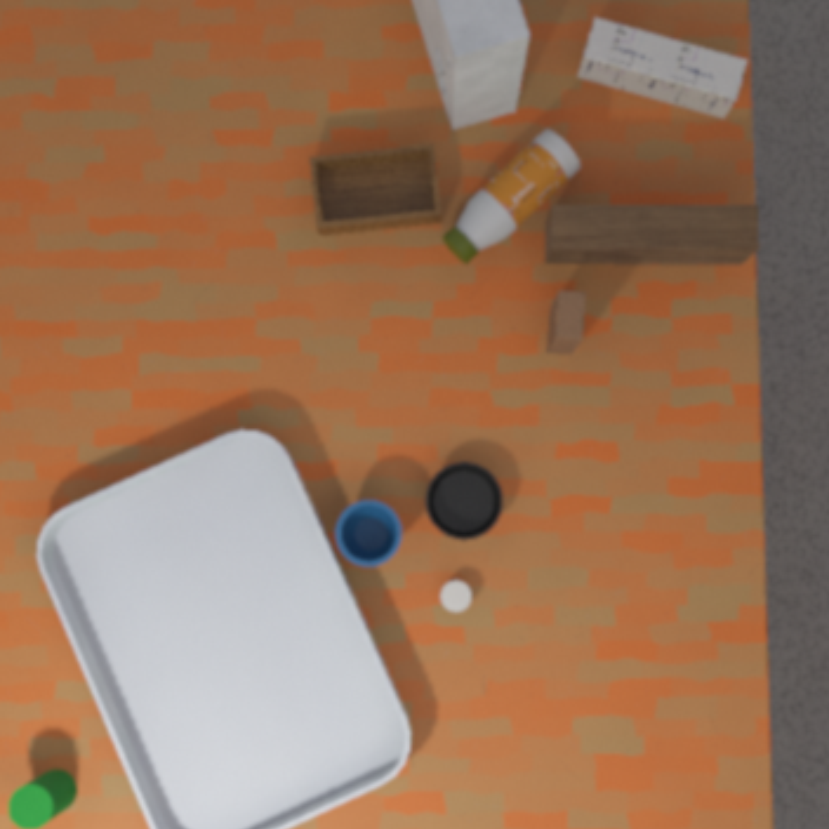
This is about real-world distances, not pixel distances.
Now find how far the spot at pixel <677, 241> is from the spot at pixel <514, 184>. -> 13.6 cm
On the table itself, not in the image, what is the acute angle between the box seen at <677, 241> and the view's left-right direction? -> 0 deg
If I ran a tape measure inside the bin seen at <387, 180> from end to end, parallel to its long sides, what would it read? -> 9.3 cm
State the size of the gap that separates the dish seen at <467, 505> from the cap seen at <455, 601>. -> 3.3 cm
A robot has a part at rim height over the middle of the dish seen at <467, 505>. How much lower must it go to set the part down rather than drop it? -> 1.7 cm
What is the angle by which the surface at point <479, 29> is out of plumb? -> 90 deg
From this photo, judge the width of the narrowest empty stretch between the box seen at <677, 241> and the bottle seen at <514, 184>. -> 1.0 cm
